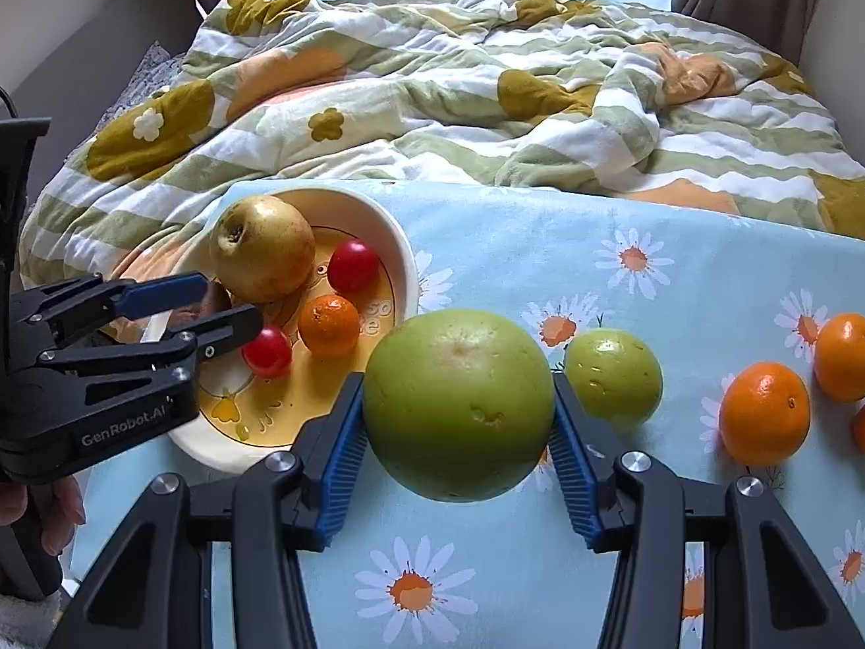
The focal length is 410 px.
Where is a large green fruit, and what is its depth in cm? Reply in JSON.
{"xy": [458, 407], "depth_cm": 8.4}
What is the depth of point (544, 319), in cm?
23.9
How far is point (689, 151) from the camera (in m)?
0.56
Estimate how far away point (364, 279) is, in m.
0.25
